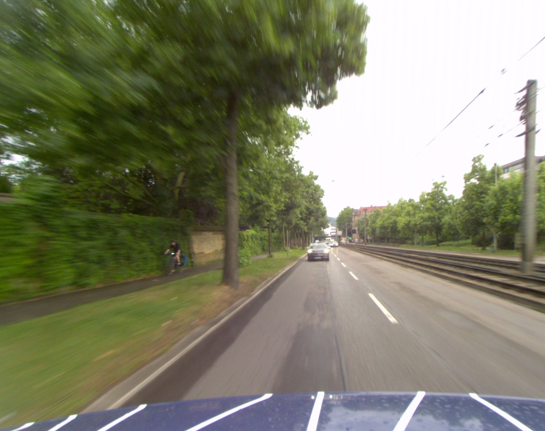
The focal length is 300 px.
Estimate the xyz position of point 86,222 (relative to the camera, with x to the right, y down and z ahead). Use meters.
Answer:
(-5.86, 0.31, 10.88)

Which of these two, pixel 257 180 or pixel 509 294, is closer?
pixel 509 294

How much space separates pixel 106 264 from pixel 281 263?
9872mm

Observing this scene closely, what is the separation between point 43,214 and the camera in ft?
30.6

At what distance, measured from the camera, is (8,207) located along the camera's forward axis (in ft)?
28.4

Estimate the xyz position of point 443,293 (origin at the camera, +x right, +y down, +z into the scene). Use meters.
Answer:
(5.10, 2.28, 7.94)

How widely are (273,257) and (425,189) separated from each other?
45232mm

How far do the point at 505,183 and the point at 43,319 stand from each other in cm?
3724

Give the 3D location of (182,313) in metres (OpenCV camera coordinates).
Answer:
(-1.73, 1.99, 6.19)

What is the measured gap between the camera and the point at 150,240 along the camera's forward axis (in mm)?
14217

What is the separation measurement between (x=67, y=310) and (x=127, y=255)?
166 inches

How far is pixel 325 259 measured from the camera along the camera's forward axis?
81.0ft

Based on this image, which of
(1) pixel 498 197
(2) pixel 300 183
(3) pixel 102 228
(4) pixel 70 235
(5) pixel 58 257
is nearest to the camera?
(5) pixel 58 257

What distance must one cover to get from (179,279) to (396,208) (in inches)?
2736

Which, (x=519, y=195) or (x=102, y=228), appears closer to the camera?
(x=102, y=228)

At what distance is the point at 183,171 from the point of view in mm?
10754

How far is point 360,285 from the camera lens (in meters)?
10.0

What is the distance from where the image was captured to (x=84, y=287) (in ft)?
33.4

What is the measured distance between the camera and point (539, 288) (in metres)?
7.76

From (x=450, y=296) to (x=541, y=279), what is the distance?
4796 millimetres

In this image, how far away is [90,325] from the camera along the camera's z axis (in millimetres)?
5615

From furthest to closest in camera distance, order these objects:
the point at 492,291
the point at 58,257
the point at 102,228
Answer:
1. the point at 102,228
2. the point at 58,257
3. the point at 492,291

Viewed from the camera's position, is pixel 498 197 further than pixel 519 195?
Yes
